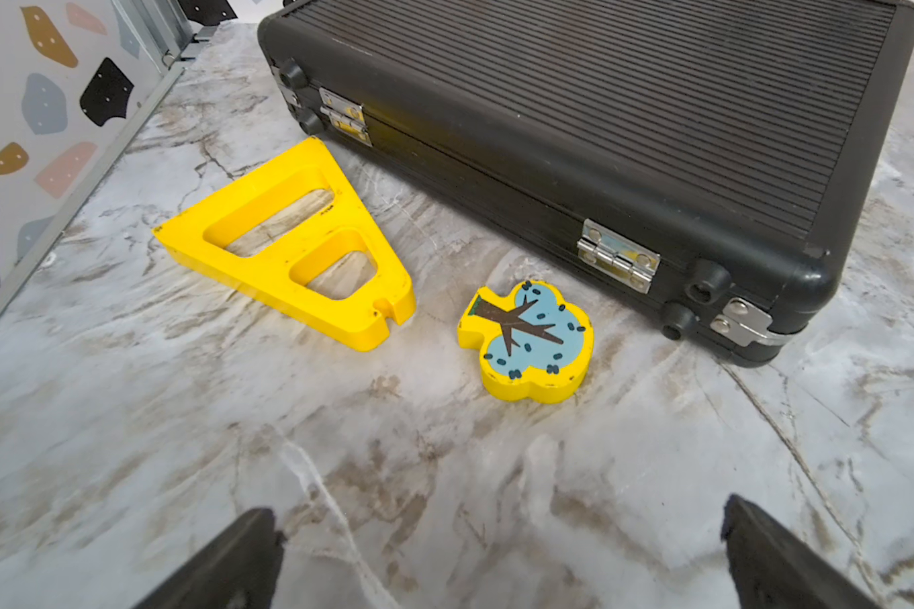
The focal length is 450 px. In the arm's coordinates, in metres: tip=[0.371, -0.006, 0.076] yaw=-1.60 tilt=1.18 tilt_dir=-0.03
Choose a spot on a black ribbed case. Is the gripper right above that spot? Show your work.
Black ribbed case: pixel (597, 82)
Where the gripper would land: (503, 584)
Gap right in the picture ≈ 0.046 m
Gap up in the picture ≈ 0.175 m
Picture right, in the arm's axes = (cos(yaw), sin(yaw)) = (cos(-1.60), sin(-1.60)) = (-0.029, -1.000)
Picture up, in the arm's axes = (-sin(yaw), cos(yaw)) = (1.000, -0.029)
Move = gap right × picture right + gap up × picture up = 0.046 × (-0.029, -1.000) + 0.175 × (1.000, -0.029) = (0.174, -0.051) m
New position = tip + move = (0.371, -0.006) + (0.174, -0.051) = (0.545, -0.057) m
Length of the move = √(0.174² + (-0.051)²) = 0.181 m
Lined up (within 0.02 m)? 0.181 ≥ 0.02, so no
